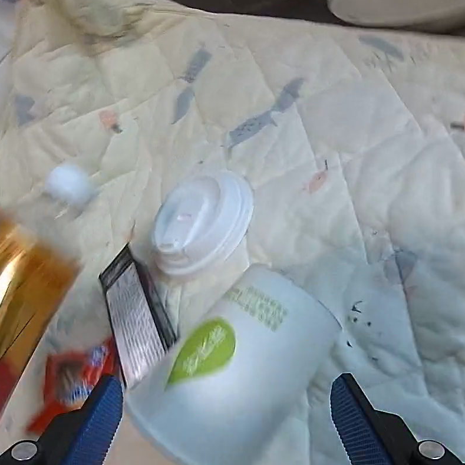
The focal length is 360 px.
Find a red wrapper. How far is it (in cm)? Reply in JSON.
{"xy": [73, 374], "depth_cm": 28.9}
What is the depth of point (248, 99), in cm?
28.9
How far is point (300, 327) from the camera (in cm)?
14.6
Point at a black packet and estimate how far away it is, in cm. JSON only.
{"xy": [136, 321], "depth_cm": 25.1}
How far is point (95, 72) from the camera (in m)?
0.323
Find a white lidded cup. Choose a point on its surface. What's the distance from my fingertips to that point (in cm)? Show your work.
Where the fingertips would meet: at (225, 386), depth ≈ 12.9 cm
White lidded cup: at (244, 376), depth ≈ 13.8 cm
Forward = object depth - fingertip depth = 13.8 - 12.9 = 0.9 cm
Right of the fingertips ≈ 0.7 cm
Down from the fingertips ≈ -0.1 cm
Distance = sqrt(forward^2 + right^2 + down^2) = sqrt(0.9^2 + 0.7^2 + (-0.1)^2) = 1.1 cm
